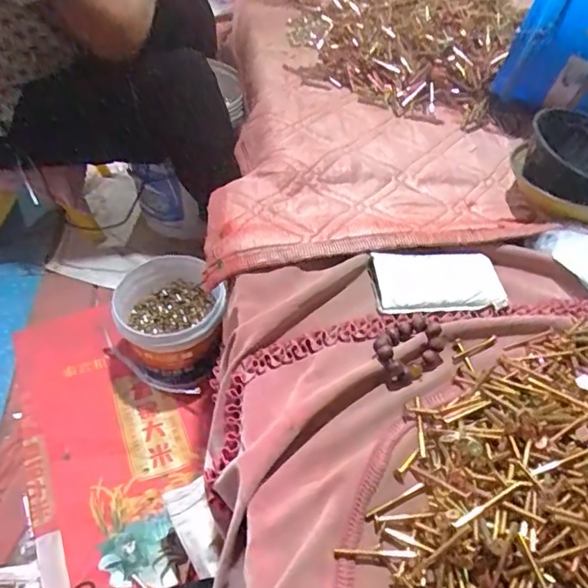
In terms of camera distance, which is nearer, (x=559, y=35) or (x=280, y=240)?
(x=280, y=240)

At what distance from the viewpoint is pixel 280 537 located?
44.4cm

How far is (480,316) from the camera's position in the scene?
2.033 ft

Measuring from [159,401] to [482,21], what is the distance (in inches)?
41.63

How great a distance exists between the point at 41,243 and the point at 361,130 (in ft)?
2.530

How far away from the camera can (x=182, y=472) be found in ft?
3.092

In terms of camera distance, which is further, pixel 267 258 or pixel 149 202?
pixel 149 202

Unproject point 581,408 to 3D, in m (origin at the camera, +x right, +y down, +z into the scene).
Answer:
(0.283, 0.112, 0.507)

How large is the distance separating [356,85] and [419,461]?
0.787 metres

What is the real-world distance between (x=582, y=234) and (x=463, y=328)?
0.236m

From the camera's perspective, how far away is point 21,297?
45.61 inches

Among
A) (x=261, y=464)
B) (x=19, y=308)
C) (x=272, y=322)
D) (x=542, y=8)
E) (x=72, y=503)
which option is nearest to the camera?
(x=261, y=464)

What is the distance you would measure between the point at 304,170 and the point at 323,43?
0.509 meters

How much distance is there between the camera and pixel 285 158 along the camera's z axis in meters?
0.782

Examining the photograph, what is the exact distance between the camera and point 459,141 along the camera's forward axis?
35.70 inches

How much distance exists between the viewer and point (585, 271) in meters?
0.682

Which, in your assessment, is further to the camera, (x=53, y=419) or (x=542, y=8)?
(x=53, y=419)

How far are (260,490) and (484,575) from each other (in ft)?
0.648

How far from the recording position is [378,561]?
1.423 feet

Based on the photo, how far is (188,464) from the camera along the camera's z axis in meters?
0.948

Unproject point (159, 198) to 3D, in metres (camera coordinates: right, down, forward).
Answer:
(-0.315, -0.224, 1.212)

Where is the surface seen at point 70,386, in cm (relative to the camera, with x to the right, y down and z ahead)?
(-43.7, 18.1, 100.8)

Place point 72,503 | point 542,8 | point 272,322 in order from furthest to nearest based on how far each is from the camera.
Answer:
point 72,503, point 542,8, point 272,322
